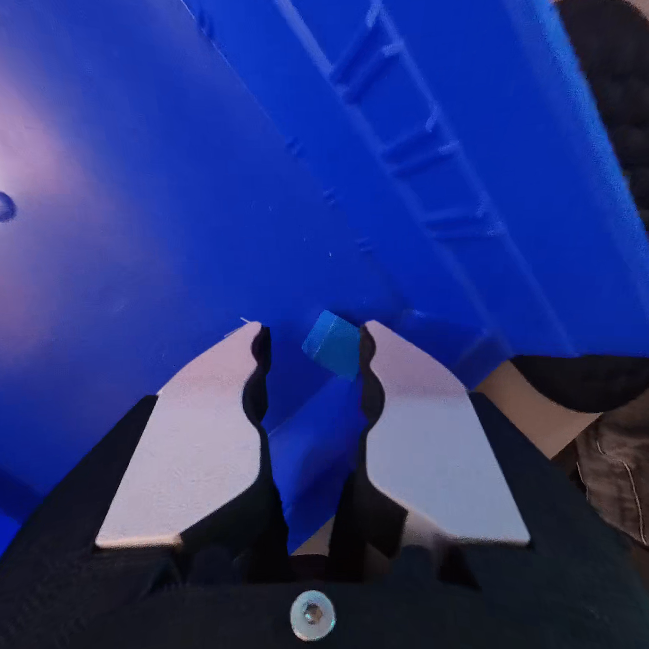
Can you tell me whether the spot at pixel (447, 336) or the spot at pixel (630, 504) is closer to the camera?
the spot at pixel (447, 336)

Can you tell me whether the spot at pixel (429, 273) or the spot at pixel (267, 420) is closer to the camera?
the spot at pixel (429, 273)

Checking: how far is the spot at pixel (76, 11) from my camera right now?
roughly 127 mm

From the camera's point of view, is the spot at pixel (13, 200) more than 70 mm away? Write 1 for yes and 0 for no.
1

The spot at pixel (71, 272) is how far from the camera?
roughly 139 mm

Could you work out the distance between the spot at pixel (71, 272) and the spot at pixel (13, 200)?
roughly 28 mm

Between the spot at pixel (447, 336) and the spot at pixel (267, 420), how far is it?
roughly 86 mm

